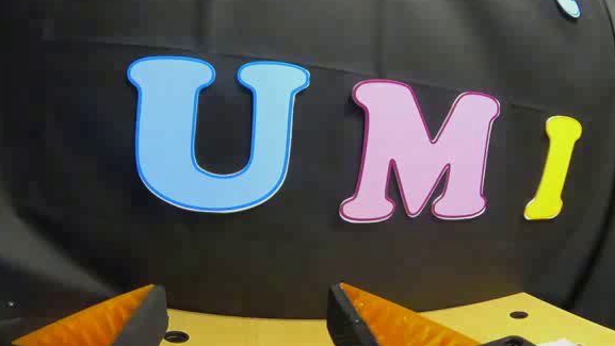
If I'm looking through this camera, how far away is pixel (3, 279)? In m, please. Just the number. 0.472
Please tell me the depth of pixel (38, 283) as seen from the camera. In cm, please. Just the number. 54.0
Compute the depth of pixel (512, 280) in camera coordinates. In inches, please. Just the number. 30.6
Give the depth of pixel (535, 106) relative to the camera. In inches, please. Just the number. 26.3
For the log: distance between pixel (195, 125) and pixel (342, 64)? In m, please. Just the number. 0.290
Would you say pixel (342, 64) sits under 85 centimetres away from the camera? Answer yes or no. yes
